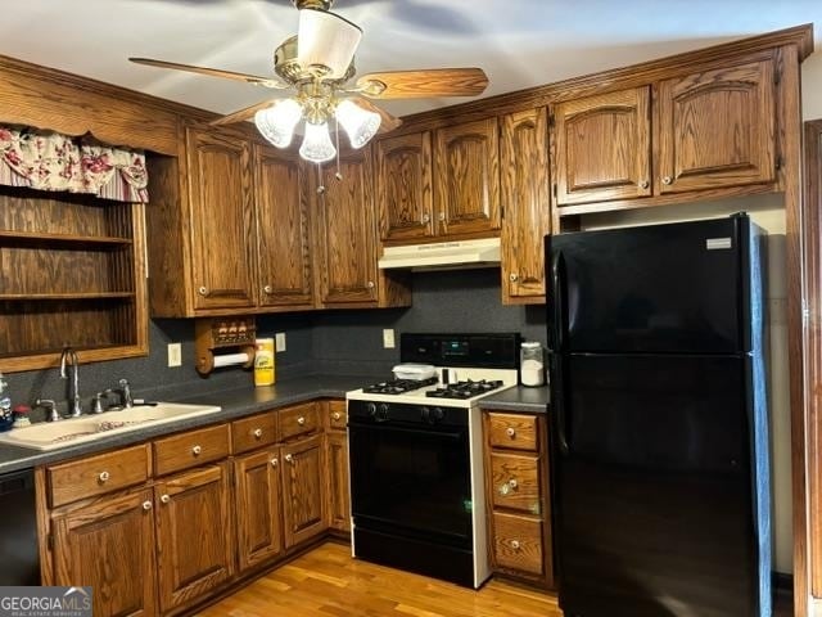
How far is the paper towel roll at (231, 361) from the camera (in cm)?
326.3
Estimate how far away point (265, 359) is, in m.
3.420
